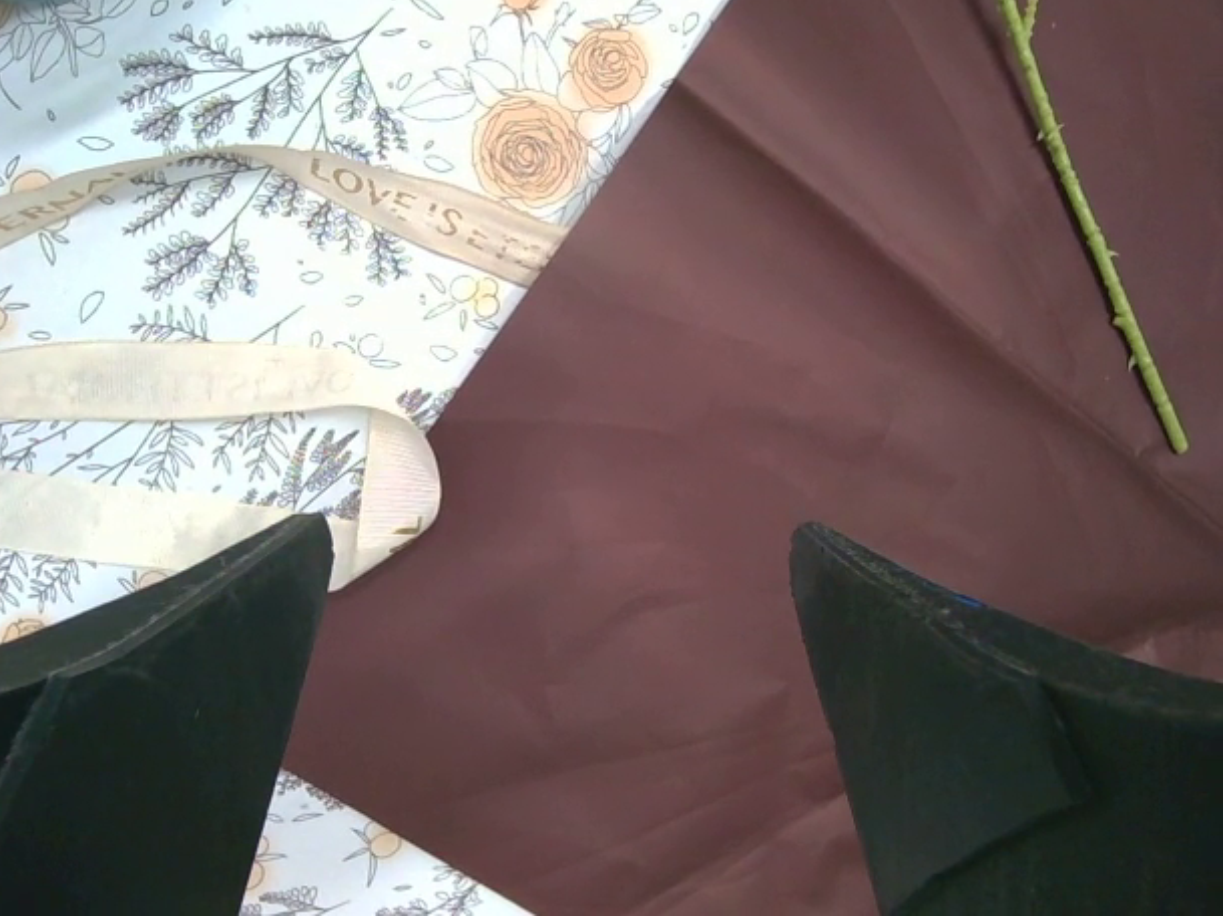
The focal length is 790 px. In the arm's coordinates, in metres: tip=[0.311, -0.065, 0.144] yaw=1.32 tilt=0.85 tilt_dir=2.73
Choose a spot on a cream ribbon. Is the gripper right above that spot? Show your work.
Cream ribbon: at (47, 382)
Spot straight below the gripper: (498, 479)
Error right in the image ~ -0.144 m
Error up in the image ~ 0.032 m
Image right, in the arm's axes = (cos(yaw), sin(yaw)) = (cos(1.32), sin(1.32)) = (0.248, 0.969)
Image up, in the arm's axes = (-sin(yaw), cos(yaw)) = (-0.969, 0.248)
Move = error right * image right + error up * image up = -0.144 * (0.248, 0.969) + 0.032 * (-0.969, 0.248) = (-0.067, -0.132) m
New position = tip + move = (0.311, -0.065) + (-0.067, -0.132) = (0.244, -0.197) m
Distance to move = sqrt((-0.067)**2 + (-0.132)**2) = 0.148 m
Lined up (within 0.02 m)? 0.148 >= 0.02, so no
